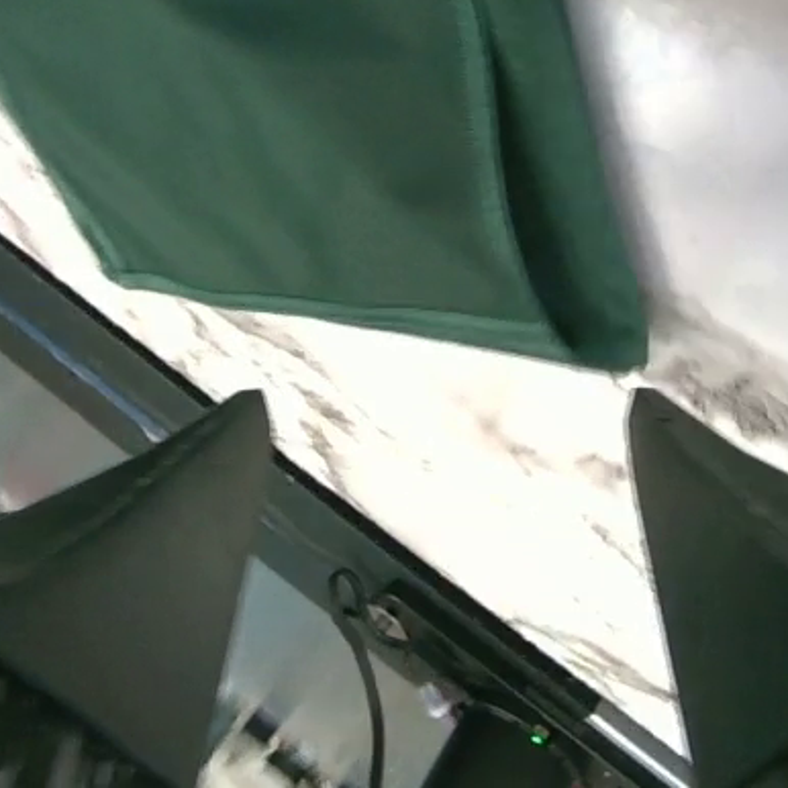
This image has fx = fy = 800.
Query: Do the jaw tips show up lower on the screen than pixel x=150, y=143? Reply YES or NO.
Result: YES
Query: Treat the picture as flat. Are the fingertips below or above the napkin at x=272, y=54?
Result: below
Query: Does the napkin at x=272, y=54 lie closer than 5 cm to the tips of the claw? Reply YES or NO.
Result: NO
